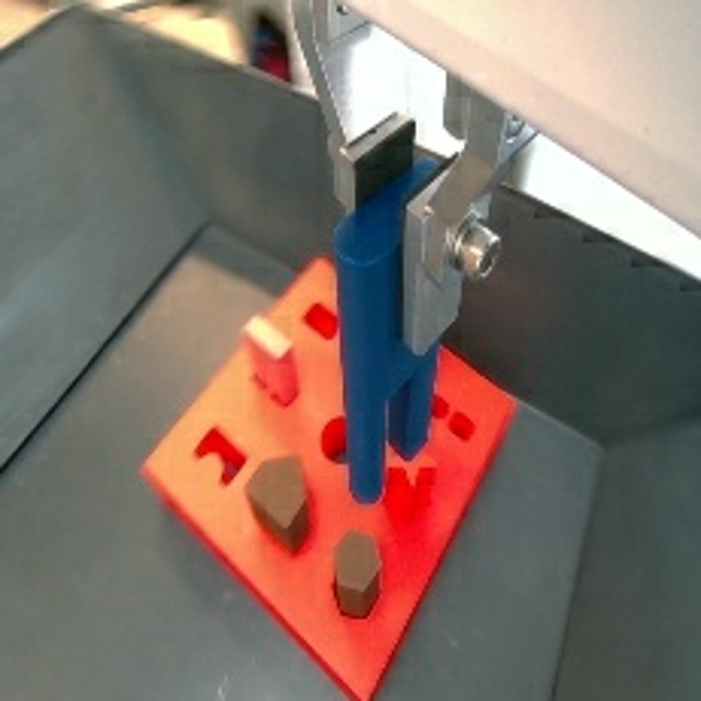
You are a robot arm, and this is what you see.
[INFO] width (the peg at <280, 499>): 0.04 m
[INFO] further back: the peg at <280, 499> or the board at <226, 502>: The board
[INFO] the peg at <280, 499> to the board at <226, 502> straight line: 0.07 m
